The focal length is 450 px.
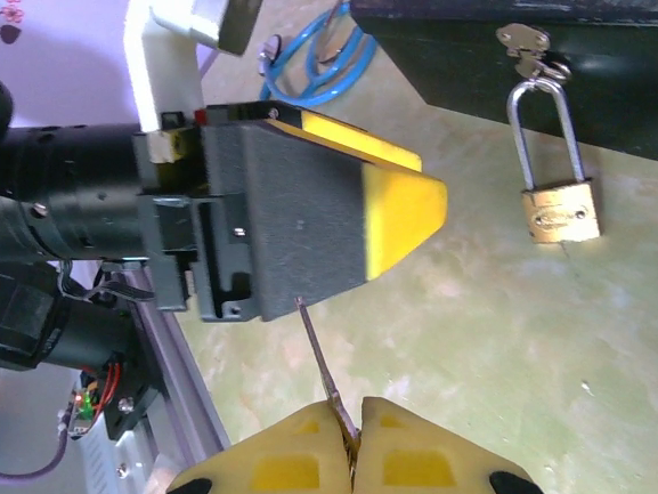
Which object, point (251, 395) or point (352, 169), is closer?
point (352, 169)

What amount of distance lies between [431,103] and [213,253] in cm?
21.1

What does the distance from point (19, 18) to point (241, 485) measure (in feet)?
2.258

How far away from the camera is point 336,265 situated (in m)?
0.131

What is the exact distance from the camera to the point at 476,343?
21.4cm

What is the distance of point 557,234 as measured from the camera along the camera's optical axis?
196 millimetres

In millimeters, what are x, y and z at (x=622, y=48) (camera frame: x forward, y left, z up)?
(145, -98, 66)

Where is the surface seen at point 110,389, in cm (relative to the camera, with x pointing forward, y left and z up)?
(40.2, 19.7, -12.9)

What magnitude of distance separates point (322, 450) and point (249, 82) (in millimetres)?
496

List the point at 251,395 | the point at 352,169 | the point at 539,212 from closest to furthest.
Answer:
the point at 352,169 → the point at 539,212 → the point at 251,395

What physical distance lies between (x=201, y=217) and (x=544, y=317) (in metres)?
0.156

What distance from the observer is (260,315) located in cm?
14.1

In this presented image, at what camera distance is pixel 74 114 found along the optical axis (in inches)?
24.53

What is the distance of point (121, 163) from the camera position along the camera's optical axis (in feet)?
0.534

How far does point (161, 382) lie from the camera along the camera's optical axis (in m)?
0.379

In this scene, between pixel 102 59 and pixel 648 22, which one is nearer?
pixel 648 22

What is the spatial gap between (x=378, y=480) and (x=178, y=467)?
30.3 cm

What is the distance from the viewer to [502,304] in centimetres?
21.4

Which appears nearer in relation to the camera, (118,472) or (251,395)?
(251,395)

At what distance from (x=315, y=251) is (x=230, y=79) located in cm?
48.0

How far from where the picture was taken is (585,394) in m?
0.175

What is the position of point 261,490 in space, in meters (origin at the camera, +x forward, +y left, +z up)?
(0.063, 0.010, -0.035)

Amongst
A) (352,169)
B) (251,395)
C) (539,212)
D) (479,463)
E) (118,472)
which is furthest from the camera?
(118,472)
